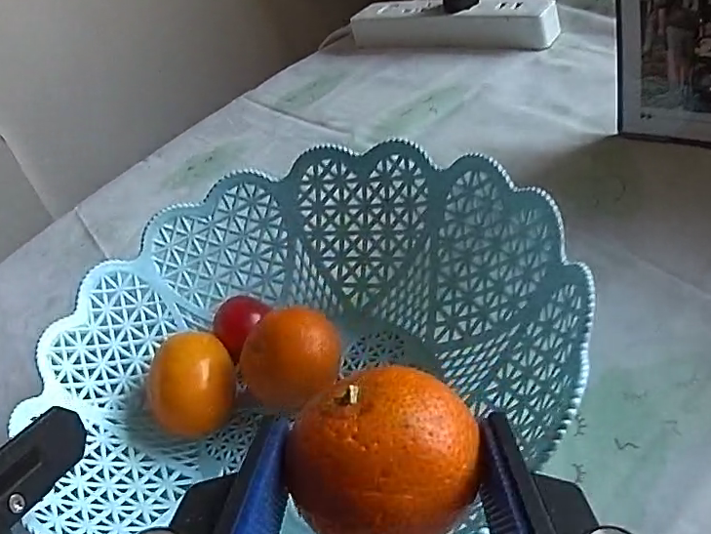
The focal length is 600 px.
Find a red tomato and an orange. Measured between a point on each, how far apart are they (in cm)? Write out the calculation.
Red tomato: at (233, 317), depth ~ 24.9 cm
Orange: at (385, 450), depth ~ 10.0 cm
Gap in the image plane ~ 6.5 cm
Depth gap = 24.9 - 10.0 = 14.9 cm
Straight-line distance = sqrt(gap in the image plane**2 + depth gap**2) = sqrt(6.5**2 + 14.9**2) = 16.3 cm
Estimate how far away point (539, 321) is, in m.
0.20
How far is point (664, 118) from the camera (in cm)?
30.4
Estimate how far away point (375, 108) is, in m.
0.41
